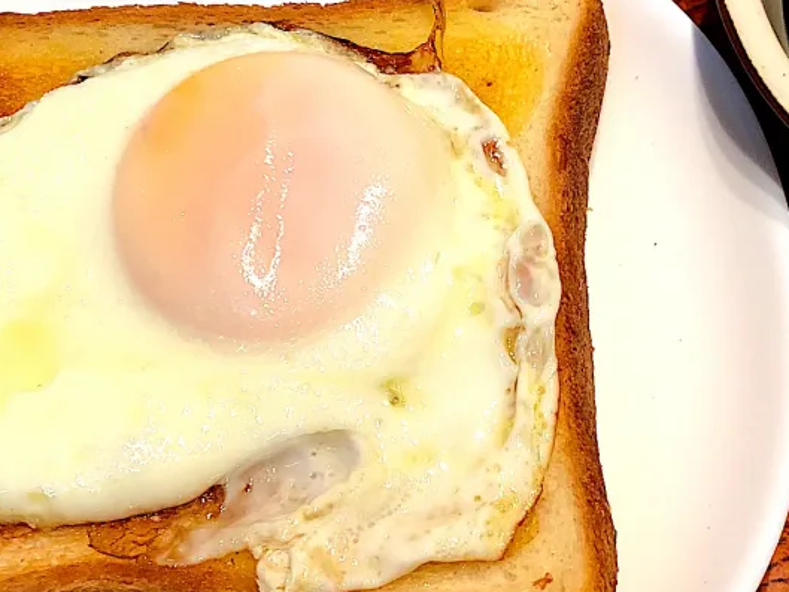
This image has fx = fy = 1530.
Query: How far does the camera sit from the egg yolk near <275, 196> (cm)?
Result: 21.8cm
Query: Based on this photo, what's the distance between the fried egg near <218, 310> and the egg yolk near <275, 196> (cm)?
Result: 1.8cm
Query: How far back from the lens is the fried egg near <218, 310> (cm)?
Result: 21.4cm
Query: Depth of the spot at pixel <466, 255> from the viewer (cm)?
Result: 22.2cm
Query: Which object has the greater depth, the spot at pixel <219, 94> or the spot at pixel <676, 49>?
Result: the spot at pixel <676, 49>
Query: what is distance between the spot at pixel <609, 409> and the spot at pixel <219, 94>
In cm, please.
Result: 7.8cm
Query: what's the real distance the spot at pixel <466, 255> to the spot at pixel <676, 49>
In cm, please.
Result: 6.1cm
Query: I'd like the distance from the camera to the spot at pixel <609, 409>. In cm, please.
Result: 24.1cm
